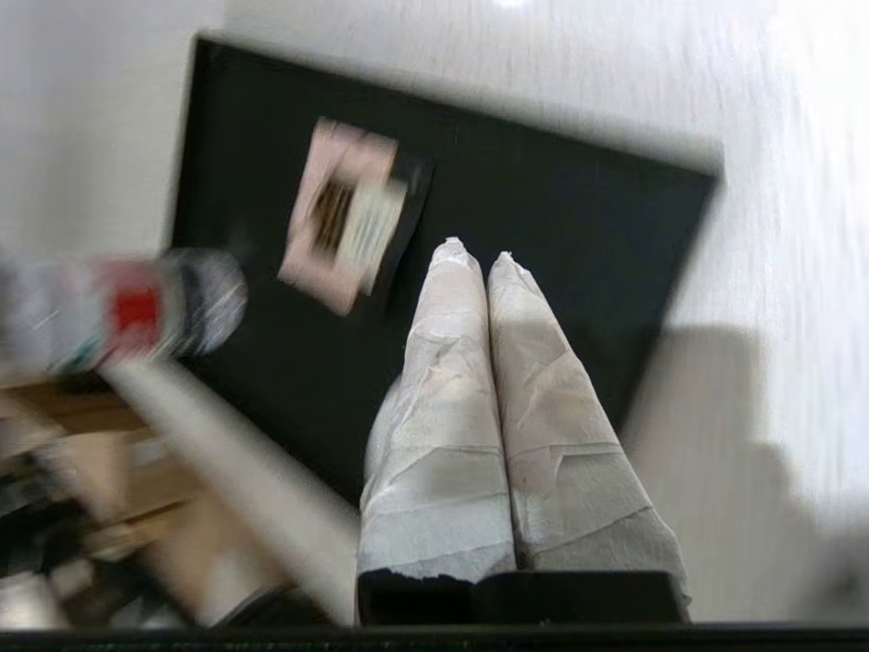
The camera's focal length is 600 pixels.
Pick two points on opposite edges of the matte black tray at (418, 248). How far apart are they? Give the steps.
Physical size ≈ 23.9 cm
Opposite edges: (350, 500), (456, 108)
Apparent size = sqrt((456 - 350)^2 + (500 - 108)^2) = 406 px
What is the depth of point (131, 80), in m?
0.53
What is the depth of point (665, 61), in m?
0.24
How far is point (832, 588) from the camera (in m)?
0.21
